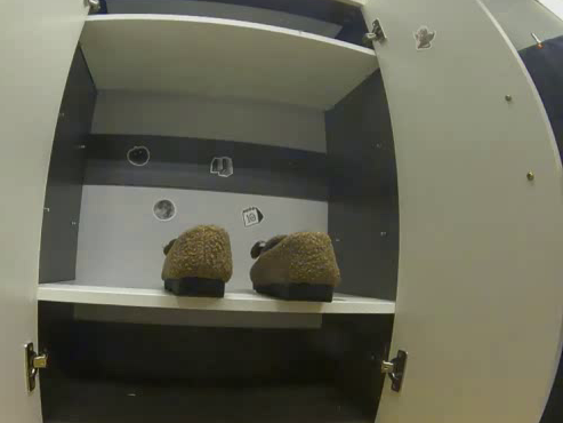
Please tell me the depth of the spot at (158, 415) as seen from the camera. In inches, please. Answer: 14.5 in
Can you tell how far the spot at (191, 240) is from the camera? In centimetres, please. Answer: 37.4 cm
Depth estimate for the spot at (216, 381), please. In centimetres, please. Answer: 54.2 cm
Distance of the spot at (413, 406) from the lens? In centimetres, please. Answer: 36.0 cm
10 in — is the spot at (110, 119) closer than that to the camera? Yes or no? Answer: no
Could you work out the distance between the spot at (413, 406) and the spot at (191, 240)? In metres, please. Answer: 0.342 m
